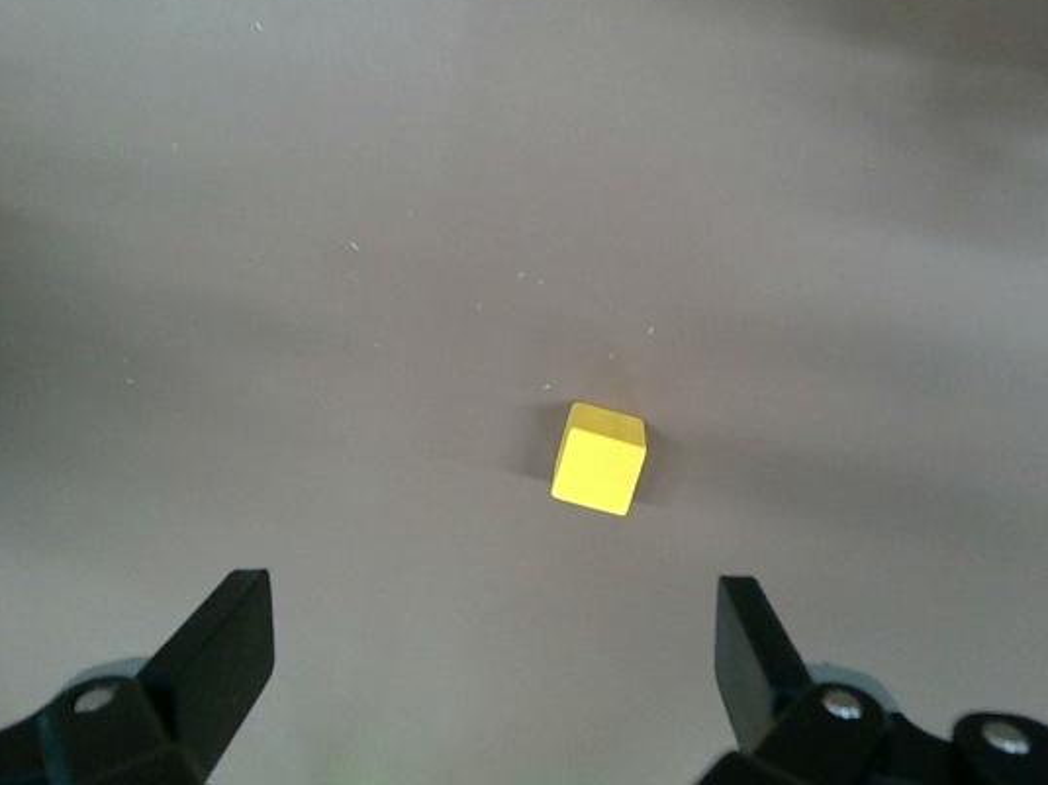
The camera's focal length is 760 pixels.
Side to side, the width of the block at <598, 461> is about 2.0 in.
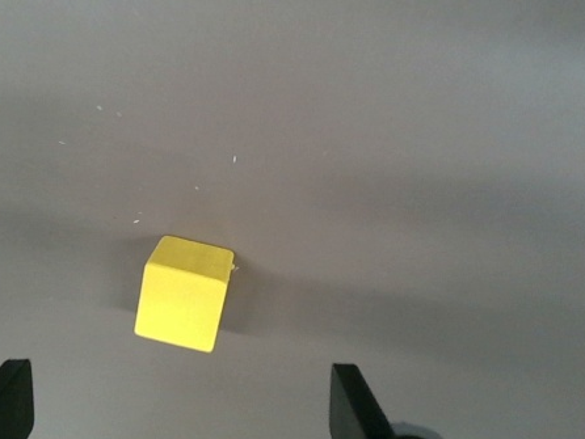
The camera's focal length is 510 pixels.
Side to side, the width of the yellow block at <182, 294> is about 1.9 in.
